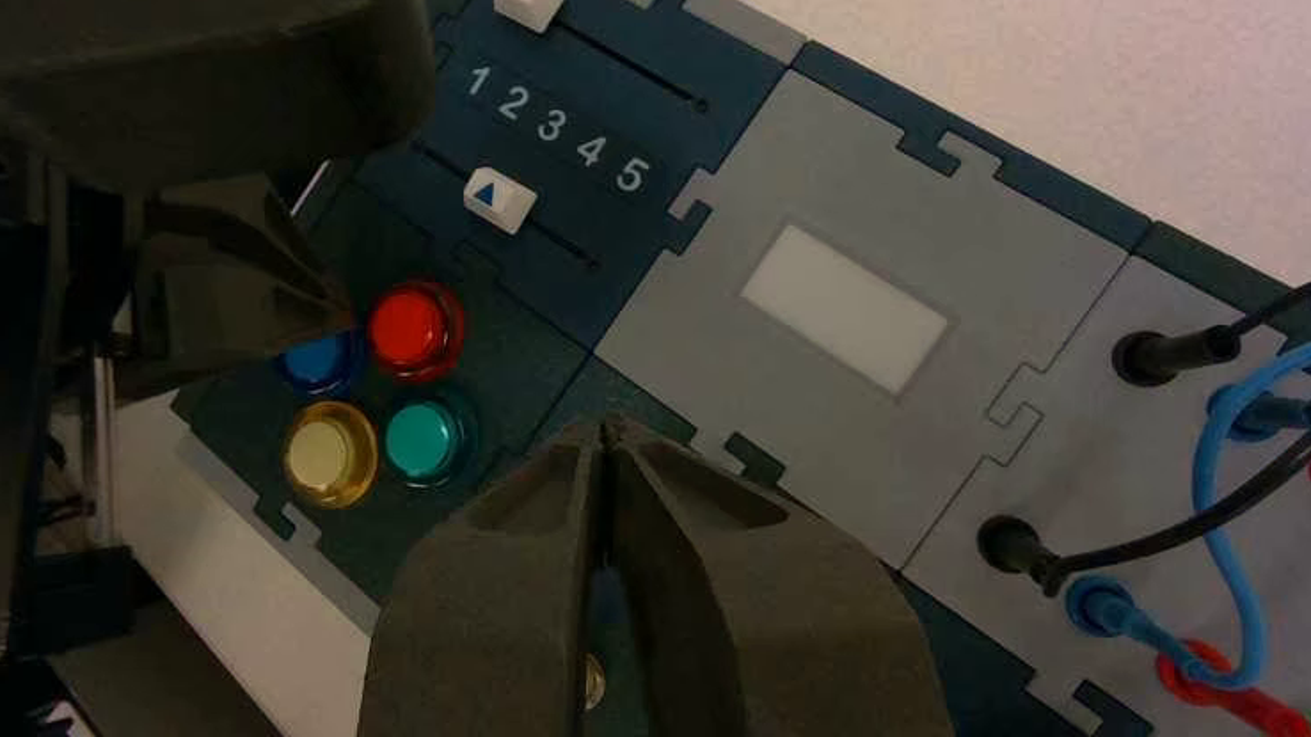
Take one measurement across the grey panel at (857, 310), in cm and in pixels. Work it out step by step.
True size ≈ 9.6 cm
Edge pixels: (773, 454), (958, 140)
Size in the image = √((958 − 773)² + (454 − 140)²) = 364 px
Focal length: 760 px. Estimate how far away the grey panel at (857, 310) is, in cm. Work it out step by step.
Distance = focal length × true size / size in the image = 760 × 9.6 / 364 = 20.0 cm
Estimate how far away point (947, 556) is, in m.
0.187
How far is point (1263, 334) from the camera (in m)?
0.173
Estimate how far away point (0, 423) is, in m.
0.111
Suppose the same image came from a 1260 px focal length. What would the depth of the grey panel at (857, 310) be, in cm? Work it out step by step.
Distance = focal length × true size / size in the image = 1260 × 9.6 / 364 = 33.2 cm
